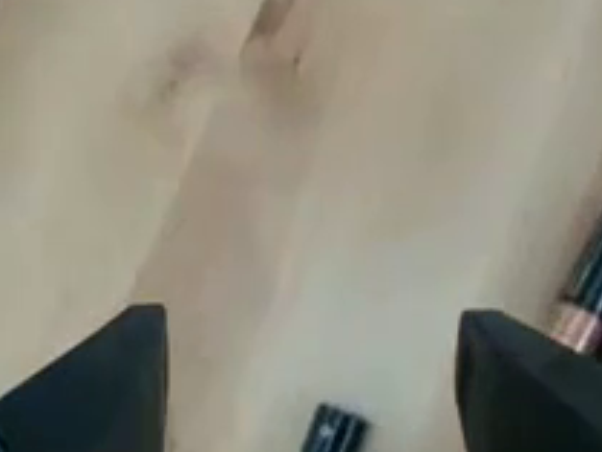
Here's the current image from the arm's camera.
range to the spot at 12,226:
10.6 inches
line length the spot at 102,433 to the spot at 41,67:
8.9 inches
lens-to-spot at 41,67 distance:
11.0 inches
camera depth of the spot at 102,433:
2.9 inches
measured depth of the spot at 165,220:
10.4 inches
sensor-to-spot at 142,159 distance:
10.6 inches
the spot at 21,107 depth:
10.9 inches
